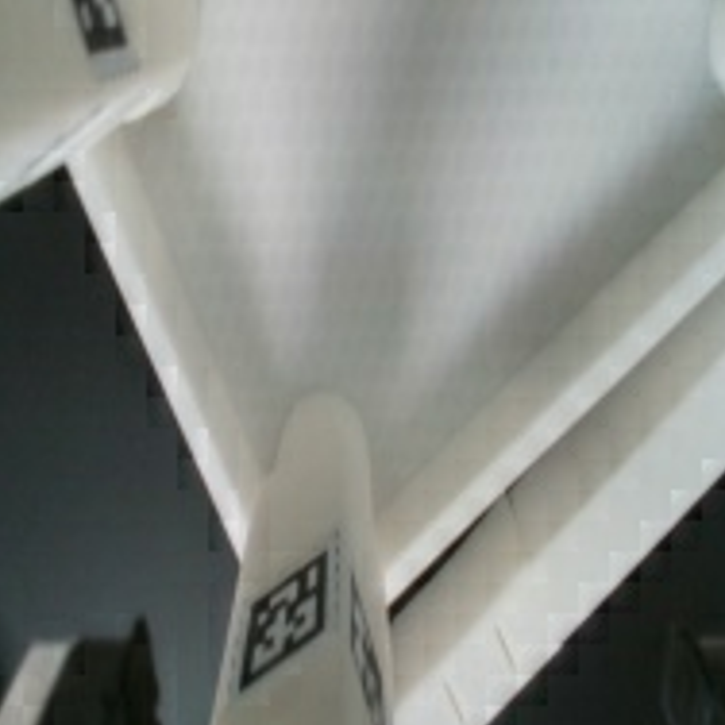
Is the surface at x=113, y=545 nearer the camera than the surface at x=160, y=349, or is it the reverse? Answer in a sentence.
In the depth comparison of the surface at x=113, y=545 and the surface at x=160, y=349, the closer one is the surface at x=160, y=349.
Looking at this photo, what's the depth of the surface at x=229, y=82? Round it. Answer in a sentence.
Measured from the camera, the surface at x=229, y=82 is 0.19 meters away.
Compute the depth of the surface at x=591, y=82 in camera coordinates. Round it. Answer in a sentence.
From where the picture was taken, the surface at x=591, y=82 is about 0.19 meters away.
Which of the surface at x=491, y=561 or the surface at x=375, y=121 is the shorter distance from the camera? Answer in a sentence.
Of the surface at x=375, y=121 and the surface at x=491, y=561, the one nearer the lens is the surface at x=375, y=121.
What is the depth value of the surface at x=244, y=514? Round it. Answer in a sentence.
From the viewpoint of this photo, the surface at x=244, y=514 is 0.19 meters away.
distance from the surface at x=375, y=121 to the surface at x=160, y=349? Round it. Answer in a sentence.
A straight line from the surface at x=375, y=121 to the surface at x=160, y=349 would be 0.07 meters long.
